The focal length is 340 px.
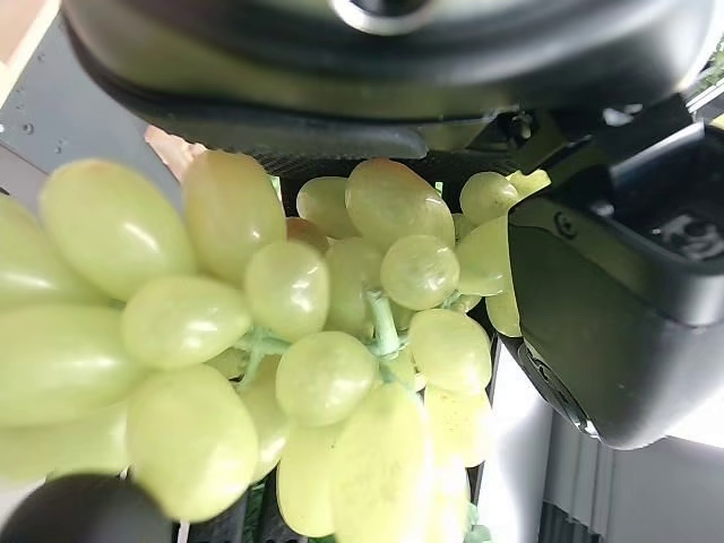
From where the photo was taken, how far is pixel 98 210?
0.064 metres

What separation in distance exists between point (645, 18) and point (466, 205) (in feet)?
0.194

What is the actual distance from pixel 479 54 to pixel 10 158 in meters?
0.609

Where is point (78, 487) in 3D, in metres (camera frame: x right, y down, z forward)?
(-0.049, 0.033, 0.055)

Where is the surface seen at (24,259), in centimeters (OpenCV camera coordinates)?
(-6.4, -0.4, 6.0)

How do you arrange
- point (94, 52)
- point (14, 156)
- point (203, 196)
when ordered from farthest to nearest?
point (14, 156), point (203, 196), point (94, 52)

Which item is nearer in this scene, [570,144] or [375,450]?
[570,144]

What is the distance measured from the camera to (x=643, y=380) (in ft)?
0.211

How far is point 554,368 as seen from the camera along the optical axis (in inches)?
3.33

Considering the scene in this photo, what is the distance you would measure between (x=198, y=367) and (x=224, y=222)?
3.0cm

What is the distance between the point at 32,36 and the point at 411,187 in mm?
357

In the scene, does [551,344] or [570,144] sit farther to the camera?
[551,344]

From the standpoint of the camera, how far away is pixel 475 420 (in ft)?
0.319

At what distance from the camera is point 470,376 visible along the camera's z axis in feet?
0.286

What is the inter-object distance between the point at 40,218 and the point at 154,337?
0.032 m

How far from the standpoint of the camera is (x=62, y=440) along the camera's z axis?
0.063m

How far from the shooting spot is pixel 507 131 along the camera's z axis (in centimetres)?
6.3

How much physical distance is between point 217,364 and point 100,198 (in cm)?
4.1

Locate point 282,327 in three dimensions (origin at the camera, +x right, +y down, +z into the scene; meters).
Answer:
(-0.023, 0.010, 0.077)

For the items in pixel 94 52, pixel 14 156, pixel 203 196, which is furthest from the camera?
pixel 14 156

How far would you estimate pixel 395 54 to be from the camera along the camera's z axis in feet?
0.146

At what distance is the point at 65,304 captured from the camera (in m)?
0.063
